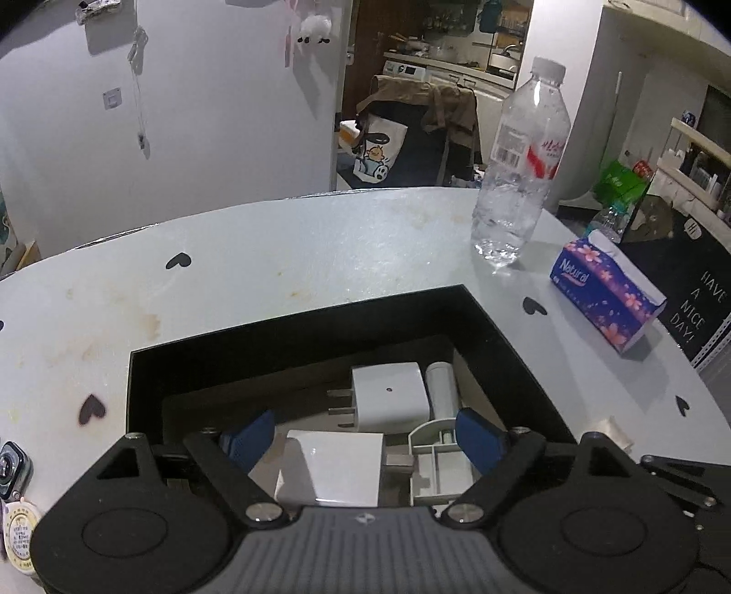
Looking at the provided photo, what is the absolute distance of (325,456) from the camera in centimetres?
16.0

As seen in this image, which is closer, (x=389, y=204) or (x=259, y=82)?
(x=389, y=204)

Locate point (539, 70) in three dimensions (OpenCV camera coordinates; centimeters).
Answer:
(15.4, -23.0, 20.1)

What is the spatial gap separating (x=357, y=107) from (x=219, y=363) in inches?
40.69

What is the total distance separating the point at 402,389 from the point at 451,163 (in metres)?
1.13

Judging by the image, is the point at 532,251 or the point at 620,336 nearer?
the point at 620,336

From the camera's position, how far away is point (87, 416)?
0.18 m

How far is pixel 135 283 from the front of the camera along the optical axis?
0.27 meters

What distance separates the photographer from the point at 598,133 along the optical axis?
1119mm

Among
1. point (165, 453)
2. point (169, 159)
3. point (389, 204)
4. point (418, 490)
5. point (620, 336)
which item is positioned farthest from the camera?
point (169, 159)

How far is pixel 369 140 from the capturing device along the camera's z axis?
94.5cm

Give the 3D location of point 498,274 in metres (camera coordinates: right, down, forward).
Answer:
(0.137, -0.060, 0.325)

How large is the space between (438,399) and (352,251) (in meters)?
0.18

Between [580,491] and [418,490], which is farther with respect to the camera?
[418,490]

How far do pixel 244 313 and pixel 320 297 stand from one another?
2.48 inches

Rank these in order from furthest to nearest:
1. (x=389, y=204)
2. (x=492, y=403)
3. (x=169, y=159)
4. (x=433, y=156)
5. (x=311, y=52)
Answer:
(x=433, y=156), (x=169, y=159), (x=311, y=52), (x=389, y=204), (x=492, y=403)

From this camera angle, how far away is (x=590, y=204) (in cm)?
128.3

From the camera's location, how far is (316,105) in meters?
0.83

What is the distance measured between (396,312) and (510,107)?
0.22m

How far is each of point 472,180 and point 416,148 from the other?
29.1 cm

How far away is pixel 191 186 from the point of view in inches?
33.56

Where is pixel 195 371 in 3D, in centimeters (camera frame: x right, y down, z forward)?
(-9.1, 2.1, 16.7)

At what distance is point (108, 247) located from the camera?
30.2cm
